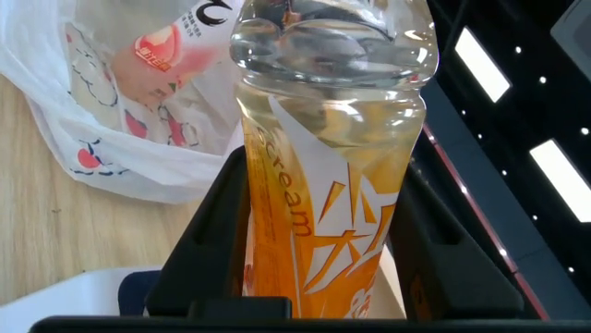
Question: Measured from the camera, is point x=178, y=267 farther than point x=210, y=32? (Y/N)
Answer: N.

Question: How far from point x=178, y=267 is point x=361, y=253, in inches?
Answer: Close to 2.0 in.

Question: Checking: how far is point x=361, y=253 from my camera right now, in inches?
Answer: I'd estimate 3.6 in.

